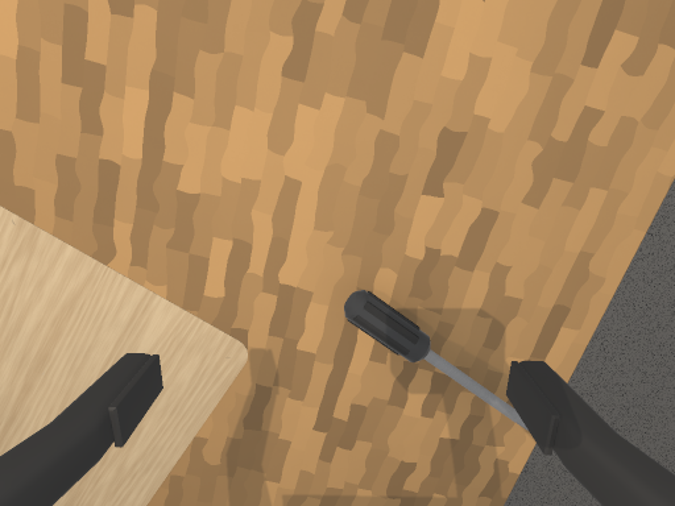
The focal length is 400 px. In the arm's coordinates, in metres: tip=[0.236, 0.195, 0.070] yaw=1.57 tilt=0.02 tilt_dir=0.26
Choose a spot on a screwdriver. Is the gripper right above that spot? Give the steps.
Screwdriver: pixel (411, 343)
Spot straight below the gripper: (336, 258)
Gap right in the image ≈ 0.037 m
Gap up in the image ≈ -0.037 m
Image right, in the arm's axes = (cos(yaw), sin(yaw)) = (cos(1.57), sin(1.57)) = (0.001, 1.000)
Image up, in the arm's axes = (-sin(yaw), cos(yaw)) = (-1.000, 0.001)
Move = gap right * image right + gap up * image up = 0.037 * (0.001, 1.000) + (-0.037) * (-1.000, 0.001) = (0.037, 0.037) m
Target = tip + move = (0.236, 0.195) + (0.037, 0.037) = (0.273, 0.232) m
Length of the move = sqrt(0.037^2 + 0.037^2) = 0.052 m
Lined up (within 0.02 m)? 0.052 >= 0.02, so no
